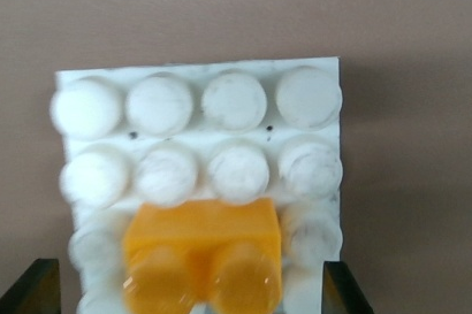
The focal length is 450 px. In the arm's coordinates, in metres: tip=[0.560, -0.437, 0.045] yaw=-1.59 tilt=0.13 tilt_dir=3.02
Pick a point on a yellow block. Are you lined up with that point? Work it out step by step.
Yellow block: at (211, 250)
Where the gripper would land: (195, 251)
Gap right in the picture ~ 0.006 m
Gap up in the picture ~ 0.000 m
Picture right, in the arm's axes = (cos(yaw), sin(yaw)) = (cos(-1.59), sin(-1.59)) = (-0.019, -1.000)
Picture up, in the arm's axes = (-sin(yaw), cos(yaw)) = (1.000, -0.019)
Move = gap right * picture right + gap up * picture up = 0.006 * (-0.019, -1.000) + 0.000 * (1.000, -0.019) = (0.000, -0.006) m
New position = tip + move = (0.560, -0.437) + (0.000, -0.006) = (0.560, -0.443) m
Length of the move = sqrt(0.000**2 + (-0.006)**2) = 0.006 m
Lined up (within 0.02 m)? 0.006 < 0.02, so yes
